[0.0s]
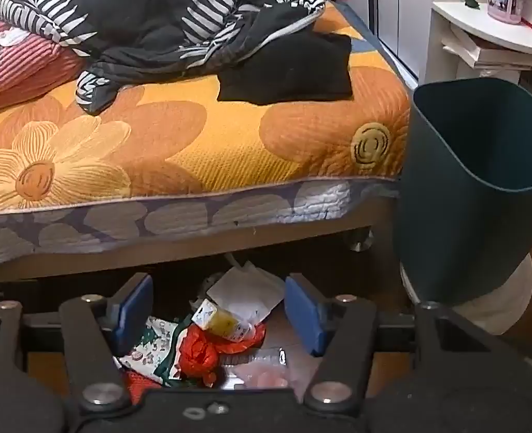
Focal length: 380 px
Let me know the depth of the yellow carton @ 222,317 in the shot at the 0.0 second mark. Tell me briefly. I'd say 660 millimetres.
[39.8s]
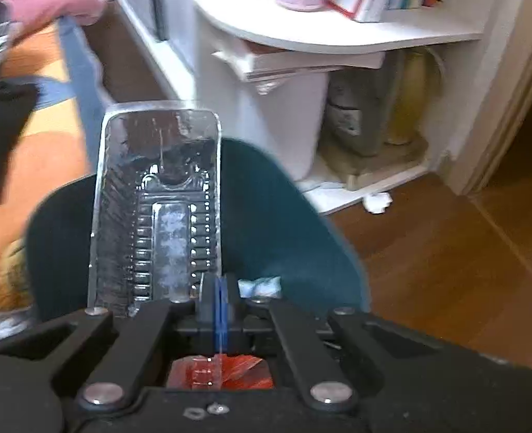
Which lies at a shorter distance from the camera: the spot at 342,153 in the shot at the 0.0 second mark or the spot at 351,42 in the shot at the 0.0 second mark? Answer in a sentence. The spot at 342,153 in the shot at the 0.0 second mark is in front.
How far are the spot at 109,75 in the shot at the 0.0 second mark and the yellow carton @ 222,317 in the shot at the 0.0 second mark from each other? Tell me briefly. 499 millimetres or so.
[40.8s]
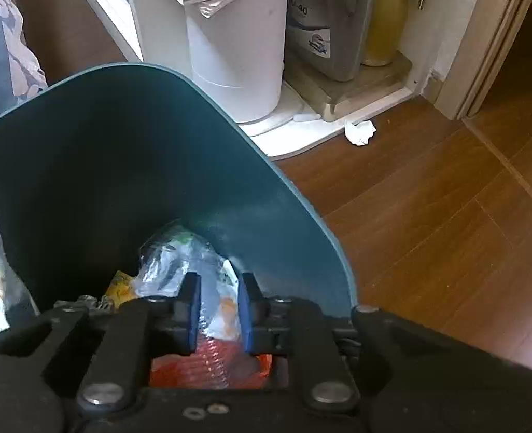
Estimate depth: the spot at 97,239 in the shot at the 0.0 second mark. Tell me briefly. That's 590 millimetres.
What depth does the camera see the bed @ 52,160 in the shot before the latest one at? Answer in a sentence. The bed @ 52,160 in the shot before the latest one sits about 373 millimetres away.
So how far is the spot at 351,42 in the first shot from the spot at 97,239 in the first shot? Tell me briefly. Close to 578 millimetres.
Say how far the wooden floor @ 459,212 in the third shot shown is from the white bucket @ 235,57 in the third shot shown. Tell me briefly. Just about 505 millimetres.
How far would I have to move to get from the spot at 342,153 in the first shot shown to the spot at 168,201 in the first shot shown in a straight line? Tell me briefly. Roughly 264 millimetres.
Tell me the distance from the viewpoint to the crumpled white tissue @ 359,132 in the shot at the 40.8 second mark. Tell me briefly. Depth: 754 millimetres.
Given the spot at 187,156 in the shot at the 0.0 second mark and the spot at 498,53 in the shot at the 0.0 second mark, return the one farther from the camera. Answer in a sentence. The spot at 498,53 in the shot at the 0.0 second mark is the more distant one.
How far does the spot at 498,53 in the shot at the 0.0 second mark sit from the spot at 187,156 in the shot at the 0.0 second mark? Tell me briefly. About 720 millimetres, straight-line.
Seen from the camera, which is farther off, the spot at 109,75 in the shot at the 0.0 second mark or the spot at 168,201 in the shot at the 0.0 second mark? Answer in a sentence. The spot at 109,75 in the shot at the 0.0 second mark is the more distant one.
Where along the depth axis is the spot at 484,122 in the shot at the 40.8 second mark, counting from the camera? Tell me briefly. It's roughly 806 millimetres from the lens.
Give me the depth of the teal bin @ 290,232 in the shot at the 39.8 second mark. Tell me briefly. It's roughly 344 millimetres from the lens.
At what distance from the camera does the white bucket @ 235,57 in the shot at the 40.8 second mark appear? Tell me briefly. It's roughly 602 millimetres from the lens.
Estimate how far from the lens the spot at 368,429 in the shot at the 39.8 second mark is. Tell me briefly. Roughly 51 millimetres from the viewpoint.
